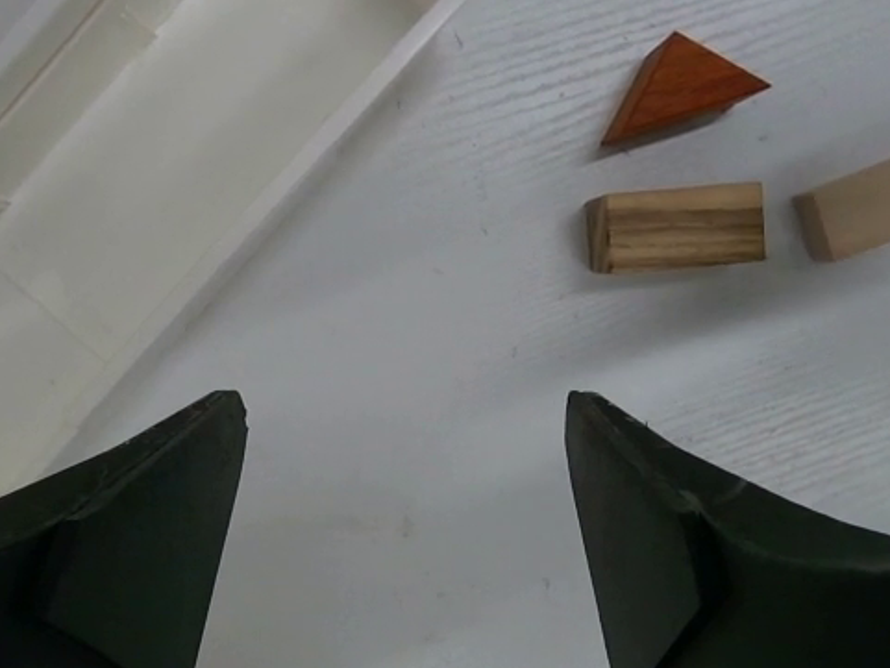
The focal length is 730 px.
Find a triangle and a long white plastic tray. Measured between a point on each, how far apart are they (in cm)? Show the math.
Triangle: at (681, 87), depth ≈ 26.2 cm
Long white plastic tray: at (145, 152), depth ≈ 28.3 cm
Offset across the image ≈ 20.4 cm
Depth offset = 28.3 - 26.2 = 2.1 cm
Total distance = √(offset across the image² + depth offset²) = √(20.4² + 2.1²) = 20.5 cm
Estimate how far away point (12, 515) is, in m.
0.084
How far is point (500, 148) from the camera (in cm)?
29.0
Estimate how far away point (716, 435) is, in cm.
30.5
